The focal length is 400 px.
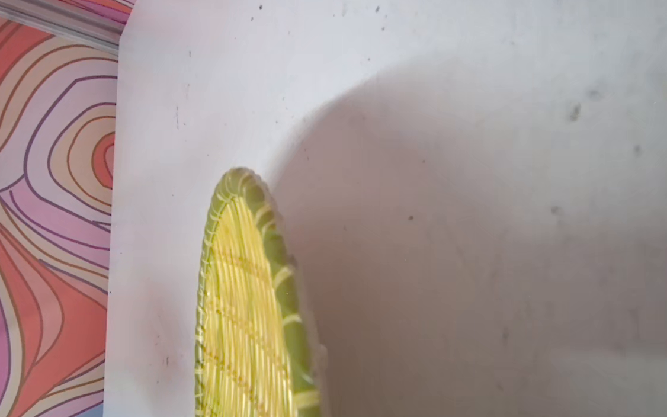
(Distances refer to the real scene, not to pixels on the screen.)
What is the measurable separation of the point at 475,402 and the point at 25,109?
2.353 ft

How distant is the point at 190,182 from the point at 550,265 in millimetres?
282

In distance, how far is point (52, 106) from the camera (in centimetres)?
61.5

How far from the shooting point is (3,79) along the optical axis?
1.919 ft

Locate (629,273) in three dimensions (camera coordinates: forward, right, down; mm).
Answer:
(88, 64, 14)

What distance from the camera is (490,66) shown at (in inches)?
4.77

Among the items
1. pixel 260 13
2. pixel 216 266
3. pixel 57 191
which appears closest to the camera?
pixel 216 266

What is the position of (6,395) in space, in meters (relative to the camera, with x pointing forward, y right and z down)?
(0.529, -0.468, 0.249)

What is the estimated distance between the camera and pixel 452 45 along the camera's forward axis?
133 mm

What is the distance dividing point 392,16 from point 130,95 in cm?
48.1

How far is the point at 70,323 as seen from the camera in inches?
23.11

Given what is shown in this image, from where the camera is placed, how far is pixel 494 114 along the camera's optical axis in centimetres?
11.8

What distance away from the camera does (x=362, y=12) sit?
17.1cm

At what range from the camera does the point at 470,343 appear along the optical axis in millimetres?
114

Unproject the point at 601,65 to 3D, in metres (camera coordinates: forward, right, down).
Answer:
(0.098, 0.062, -0.030)

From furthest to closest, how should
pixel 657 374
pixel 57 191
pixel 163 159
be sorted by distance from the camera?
1. pixel 57 191
2. pixel 163 159
3. pixel 657 374

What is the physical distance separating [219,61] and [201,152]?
0.062 meters

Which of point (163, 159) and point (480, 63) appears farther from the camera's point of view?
point (163, 159)

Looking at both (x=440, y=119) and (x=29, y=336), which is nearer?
(x=440, y=119)

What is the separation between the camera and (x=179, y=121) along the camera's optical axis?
14.02 inches

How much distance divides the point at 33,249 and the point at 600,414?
0.702 meters

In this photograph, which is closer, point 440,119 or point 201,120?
point 440,119

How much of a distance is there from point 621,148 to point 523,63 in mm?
34
